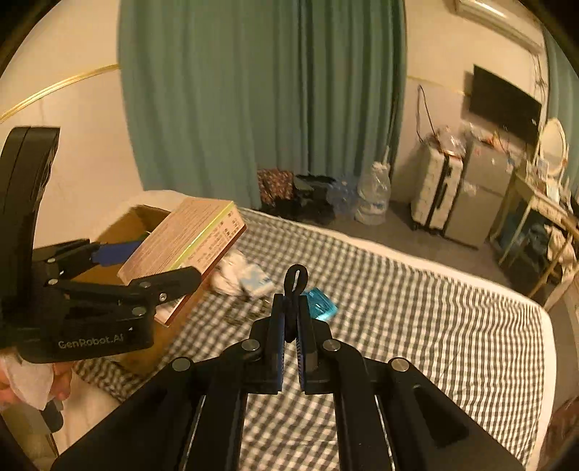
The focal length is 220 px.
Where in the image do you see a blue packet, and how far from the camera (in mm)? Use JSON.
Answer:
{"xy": [320, 302], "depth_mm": 387}

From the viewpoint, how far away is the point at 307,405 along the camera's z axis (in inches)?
10.00

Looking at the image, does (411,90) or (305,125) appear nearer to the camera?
(411,90)

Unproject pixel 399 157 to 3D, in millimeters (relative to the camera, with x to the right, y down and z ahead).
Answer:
(903, -707, 1583)

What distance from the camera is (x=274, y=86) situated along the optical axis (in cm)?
134.9

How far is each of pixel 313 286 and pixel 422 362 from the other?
24.9 cm

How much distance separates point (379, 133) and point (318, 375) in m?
1.962

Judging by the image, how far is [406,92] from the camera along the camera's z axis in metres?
1.243

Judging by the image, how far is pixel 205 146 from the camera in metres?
0.971

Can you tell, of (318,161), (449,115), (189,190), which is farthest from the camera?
(318,161)

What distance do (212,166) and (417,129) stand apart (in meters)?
1.521

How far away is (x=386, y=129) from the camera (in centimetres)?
153.1

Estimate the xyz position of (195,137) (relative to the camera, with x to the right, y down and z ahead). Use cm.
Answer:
(-44.9, -50.3, 90.9)

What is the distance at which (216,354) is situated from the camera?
12.51 inches

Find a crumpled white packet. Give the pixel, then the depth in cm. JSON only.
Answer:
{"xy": [242, 277], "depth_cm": 41.3}

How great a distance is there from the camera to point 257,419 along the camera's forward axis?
0.240m

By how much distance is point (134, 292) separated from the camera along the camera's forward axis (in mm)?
91

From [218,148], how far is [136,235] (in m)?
0.792

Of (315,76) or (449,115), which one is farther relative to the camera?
(315,76)
